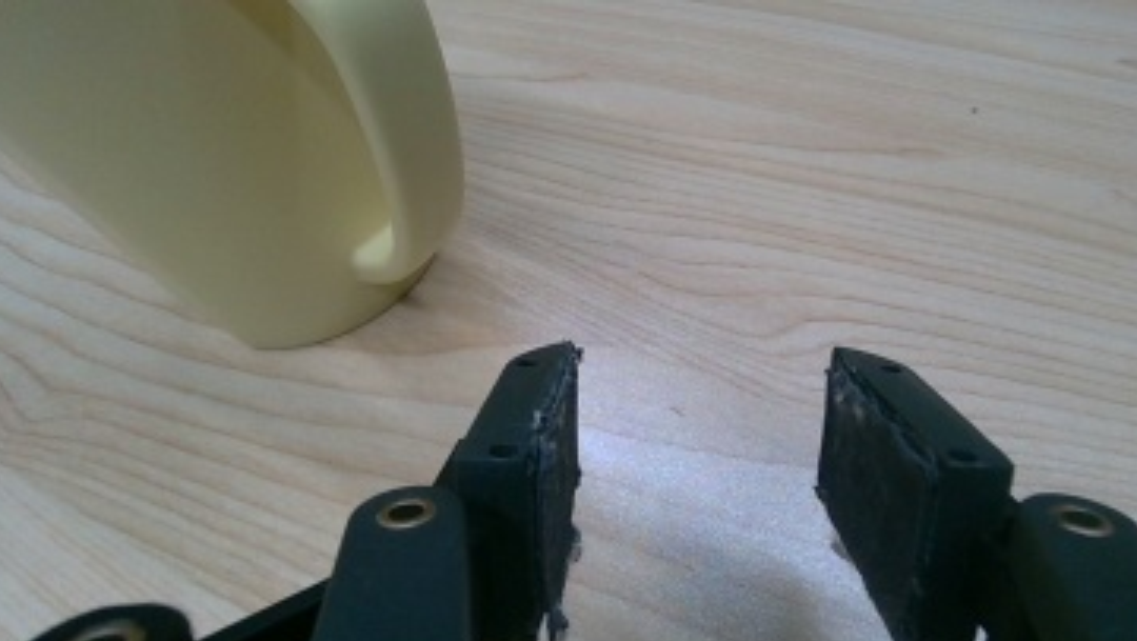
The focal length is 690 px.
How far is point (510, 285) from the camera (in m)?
0.175
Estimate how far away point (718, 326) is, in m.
0.161
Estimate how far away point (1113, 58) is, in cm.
20.8
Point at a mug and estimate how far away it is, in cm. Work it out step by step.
Position in the image: (235, 124)
Edge pixels: (33, 173), (459, 173)
Apparent span = 459 - 33 = 426 px
Real span: about 7.5 cm
Distance = focal length * real span / apparent span = 690 * 7.5 / 426 = 12.1 cm
